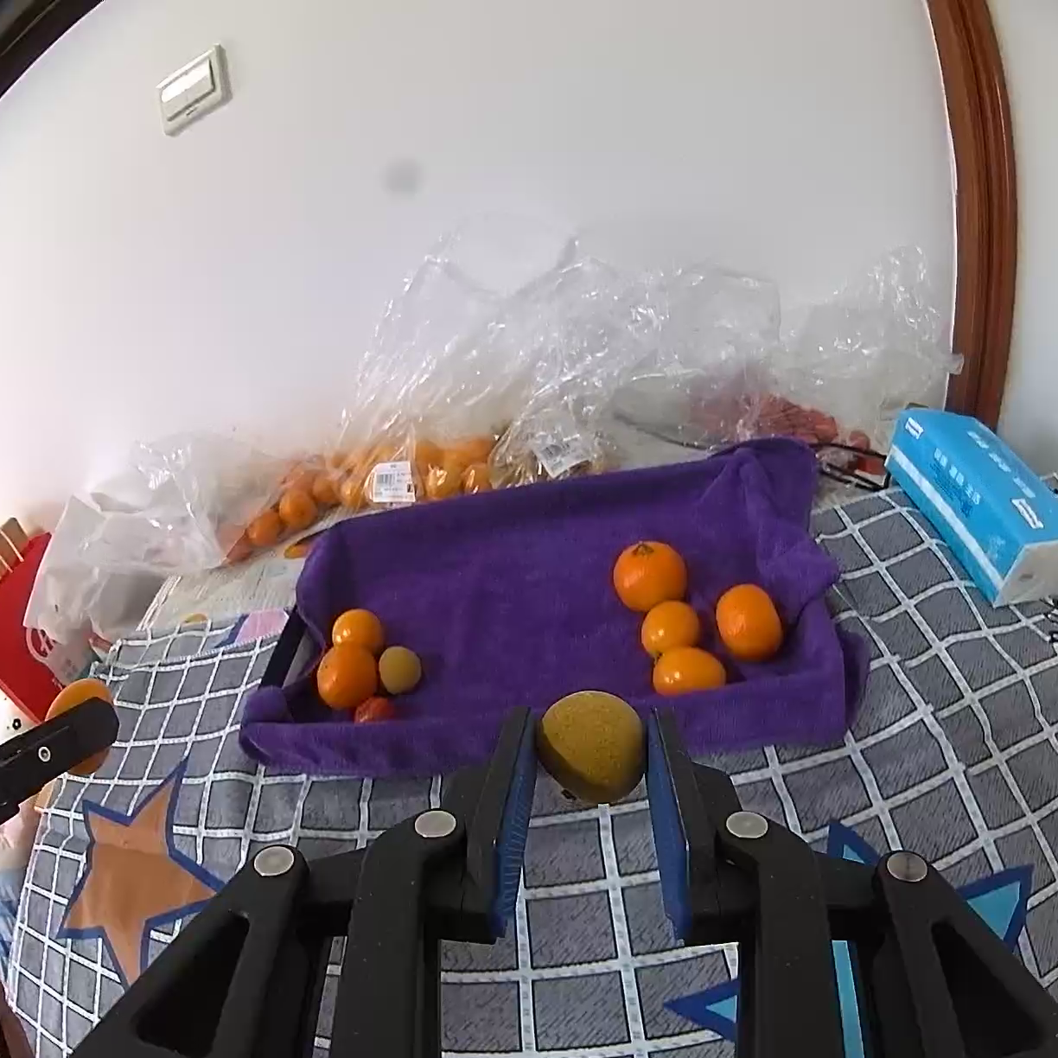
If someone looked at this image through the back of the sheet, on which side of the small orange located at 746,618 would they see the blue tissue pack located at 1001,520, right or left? left
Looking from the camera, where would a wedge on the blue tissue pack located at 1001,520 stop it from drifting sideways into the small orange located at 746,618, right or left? left
